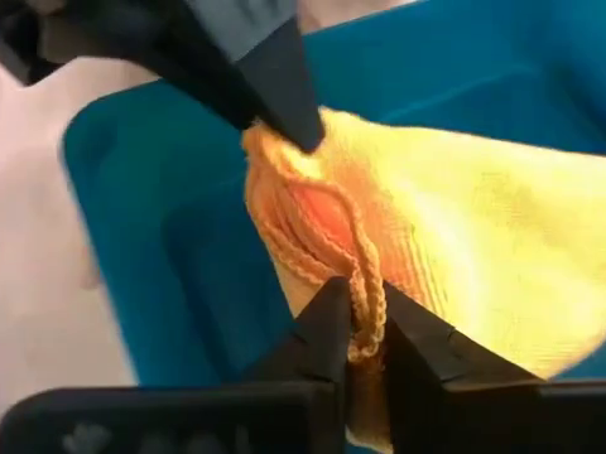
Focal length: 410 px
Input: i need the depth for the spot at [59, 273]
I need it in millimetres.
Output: 183mm.
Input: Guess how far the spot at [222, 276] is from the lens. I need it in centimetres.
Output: 18.2cm.
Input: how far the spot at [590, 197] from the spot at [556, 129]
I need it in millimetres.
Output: 99mm.
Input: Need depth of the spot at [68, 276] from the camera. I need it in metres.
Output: 0.182m.
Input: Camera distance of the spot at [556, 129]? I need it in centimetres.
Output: 21.8cm.
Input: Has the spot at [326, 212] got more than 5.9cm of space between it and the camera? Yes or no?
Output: Yes.
